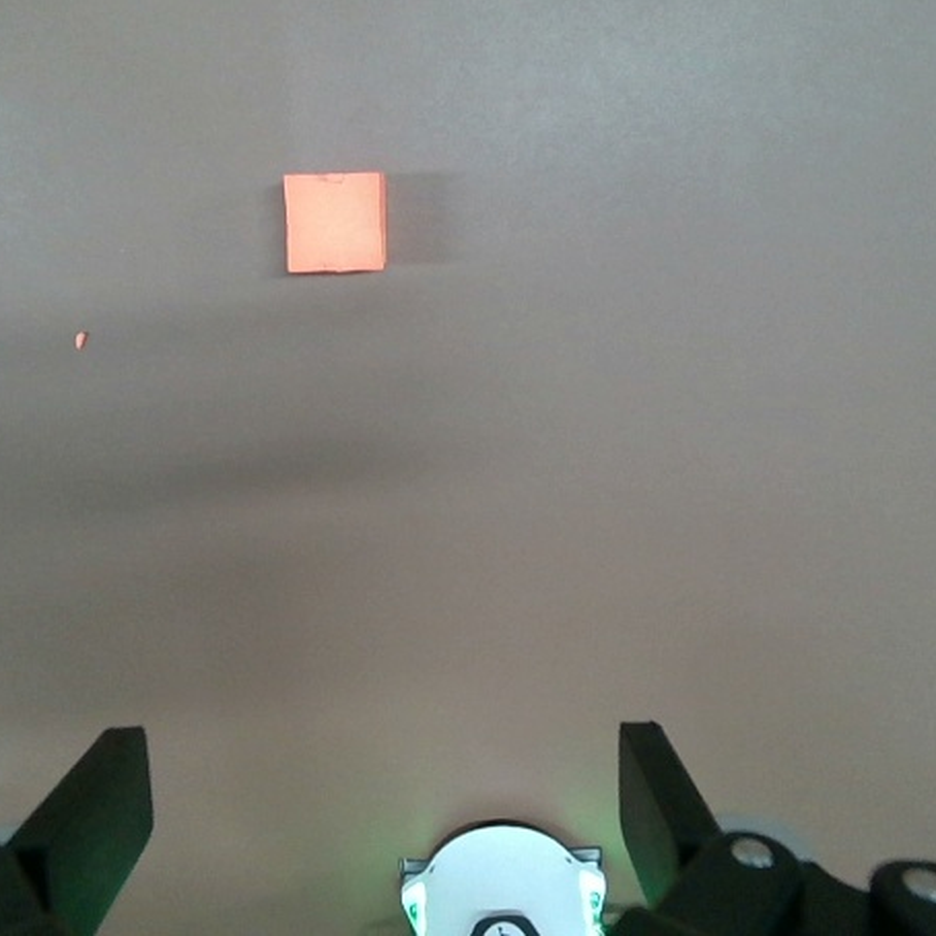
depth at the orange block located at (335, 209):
19.9 inches.
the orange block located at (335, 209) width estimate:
2.4 inches.
